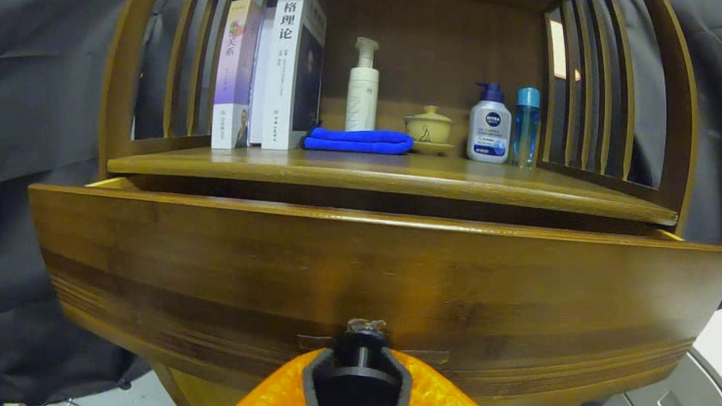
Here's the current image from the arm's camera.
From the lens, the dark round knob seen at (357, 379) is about 10.0 cm away.
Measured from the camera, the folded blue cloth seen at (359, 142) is 38.8 cm away.
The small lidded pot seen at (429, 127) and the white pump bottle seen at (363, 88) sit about 11.3 cm from each other.
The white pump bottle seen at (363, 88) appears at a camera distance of 42.6 cm.
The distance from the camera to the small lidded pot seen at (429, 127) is 43.6 cm.
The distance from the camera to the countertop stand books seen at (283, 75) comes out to 34.7 cm.
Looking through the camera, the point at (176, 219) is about 13.5 cm away.
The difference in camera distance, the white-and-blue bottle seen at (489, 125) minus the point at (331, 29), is -7.8 cm.
